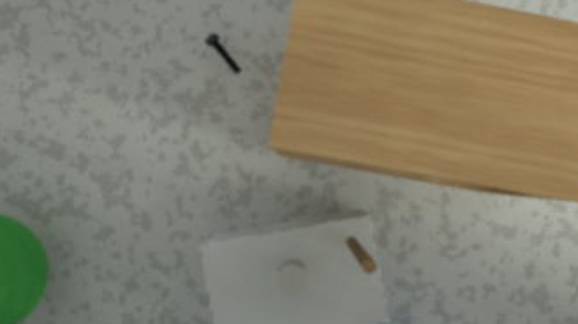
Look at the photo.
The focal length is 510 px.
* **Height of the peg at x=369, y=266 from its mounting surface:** 62 mm
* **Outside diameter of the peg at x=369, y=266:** 5 mm
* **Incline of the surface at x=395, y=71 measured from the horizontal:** 0 degrees
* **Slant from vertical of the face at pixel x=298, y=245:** 90 degrees
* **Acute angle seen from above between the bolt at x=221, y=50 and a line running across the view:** 51 degrees
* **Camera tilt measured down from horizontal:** 88 degrees
